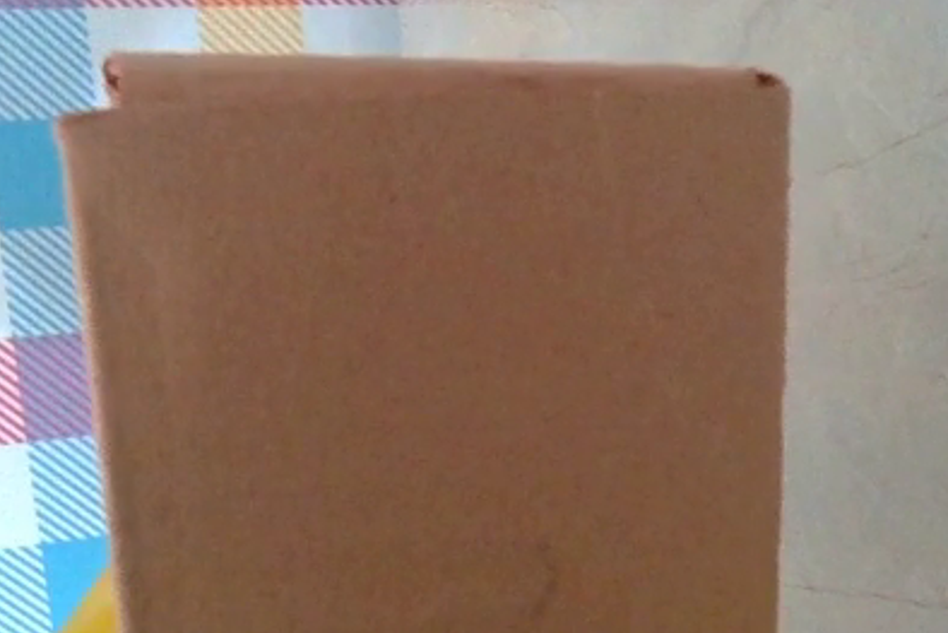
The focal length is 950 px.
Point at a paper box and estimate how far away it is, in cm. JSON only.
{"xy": [431, 492], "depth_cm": 5.8}
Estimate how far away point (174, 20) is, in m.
0.785
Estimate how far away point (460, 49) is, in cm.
61.1
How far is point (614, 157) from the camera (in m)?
0.055
